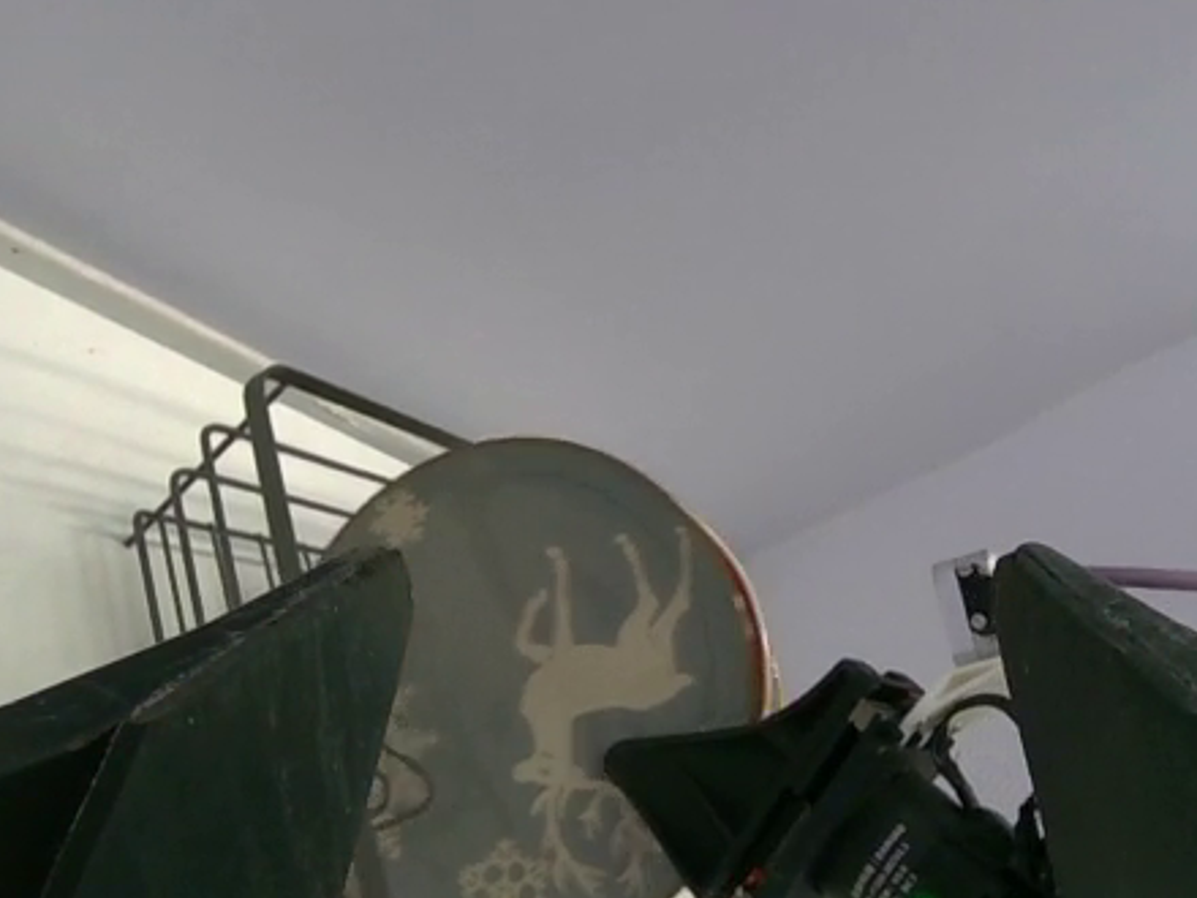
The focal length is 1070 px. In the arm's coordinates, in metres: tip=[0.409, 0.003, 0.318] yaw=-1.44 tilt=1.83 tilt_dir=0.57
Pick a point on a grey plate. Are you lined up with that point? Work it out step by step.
Grey plate: pixel (586, 619)
Going straight down, the gripper lands: left of the picture
Error right in the picture ~ 0.102 m
Error up in the picture ~ 0.243 m
Picture right, in the arm's axes = (cos(yaw), sin(yaw)) = (cos(-1.44), sin(-1.44)) = (0.130, -0.991)
Picture up, in the arm's axes = (-sin(yaw), cos(yaw)) = (0.991, 0.130)
Move = error right * picture right + error up * picture up = 0.102 * (0.130, -0.991) + 0.243 * (0.991, 0.130) = (0.254, -0.069) m
Goal = tip + move = (0.409, 0.003) + (0.254, -0.069) = (0.663, -0.066) m
Length of the move = sqrt(0.254**2 + (-0.069)**2) = 0.263 m
Lined up (within 0.02 m)? 0.263 >= 0.02, so no
